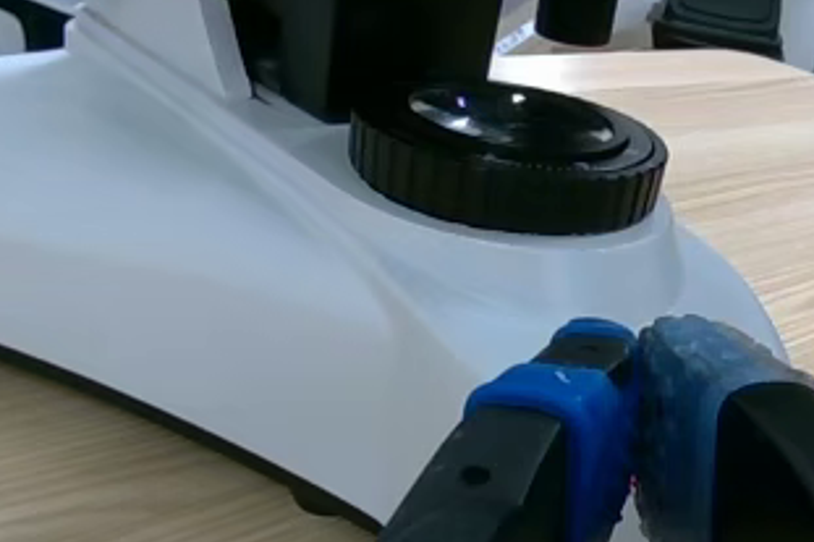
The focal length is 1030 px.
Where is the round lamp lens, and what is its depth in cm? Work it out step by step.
Pixel: (511, 142)
Edge pixels: (352, 130), (661, 188)
Apparent span = sqrt((661 - 352)^2 + (188 - 130)^2) = 314 px
Real span: about 6.0 cm
Distance from the camera = focal length * real span / apparent span = 1030 * 6.0 / 314 = 19.7 cm
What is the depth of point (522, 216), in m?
0.19
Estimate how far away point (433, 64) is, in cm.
23.2
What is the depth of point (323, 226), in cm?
19.6
